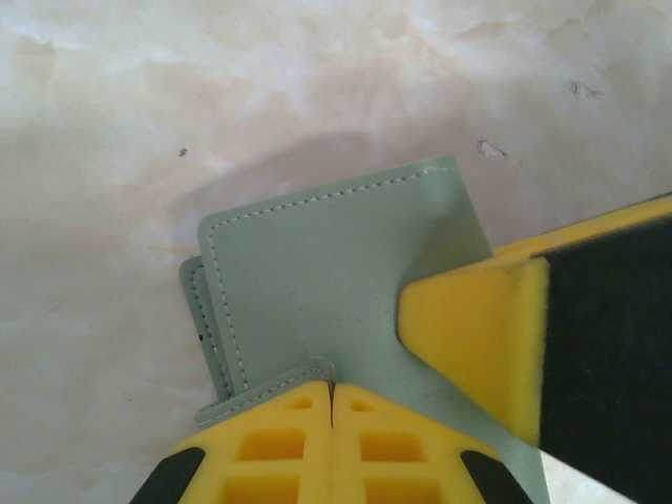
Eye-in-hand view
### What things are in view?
Stitched green wallet-like item, yellow gripper jaws, yellow and black object, pale marbled surface

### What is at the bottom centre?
Yellow gripper jaws

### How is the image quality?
The image is slightly soft and grainy, with dim, uneven lighting.

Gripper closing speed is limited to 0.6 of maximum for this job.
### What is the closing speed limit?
0.6 of maximum

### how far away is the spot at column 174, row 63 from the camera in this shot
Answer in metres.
0.126

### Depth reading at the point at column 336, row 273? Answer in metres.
0.109

